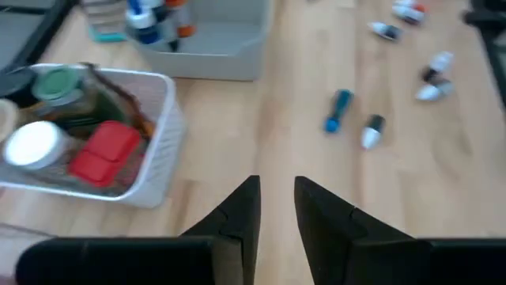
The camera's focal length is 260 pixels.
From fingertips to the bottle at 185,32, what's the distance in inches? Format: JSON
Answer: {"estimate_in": 15.6}
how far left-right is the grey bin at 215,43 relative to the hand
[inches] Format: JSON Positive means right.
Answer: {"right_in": -3.1}
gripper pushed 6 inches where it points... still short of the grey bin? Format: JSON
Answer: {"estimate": true}
